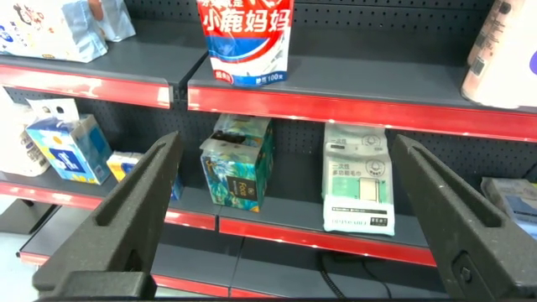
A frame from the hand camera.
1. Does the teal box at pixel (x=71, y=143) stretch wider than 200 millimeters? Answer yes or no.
No.
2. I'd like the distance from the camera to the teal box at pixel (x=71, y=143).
Looks like 0.685 meters.
